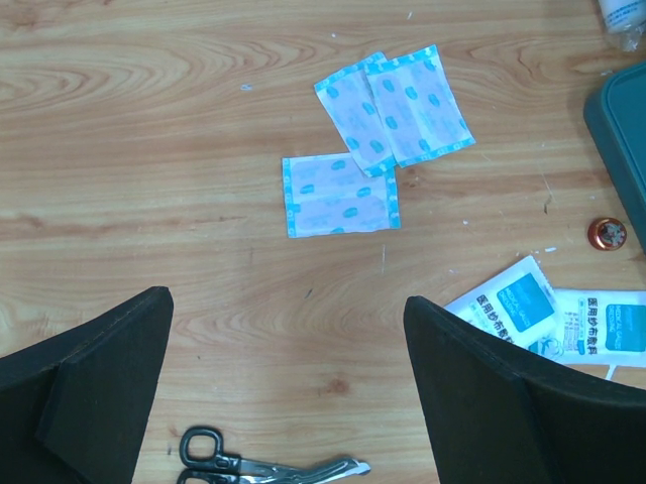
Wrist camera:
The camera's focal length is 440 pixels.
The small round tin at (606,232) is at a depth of 13.1 in.
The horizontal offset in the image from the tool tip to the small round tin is 9.6 in to the right.
